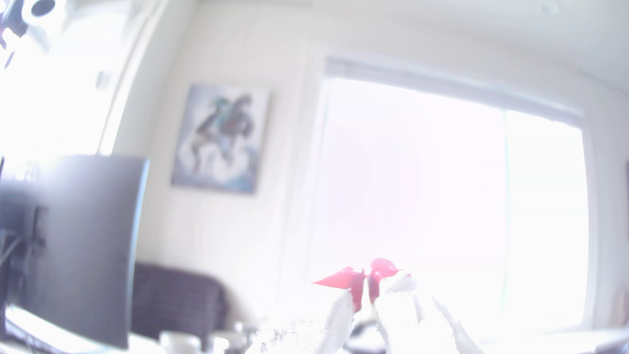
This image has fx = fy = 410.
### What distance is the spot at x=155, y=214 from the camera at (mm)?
965

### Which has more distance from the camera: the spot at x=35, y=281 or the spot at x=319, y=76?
spot at x=319, y=76

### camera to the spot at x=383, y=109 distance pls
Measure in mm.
1119

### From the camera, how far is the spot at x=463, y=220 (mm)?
1068

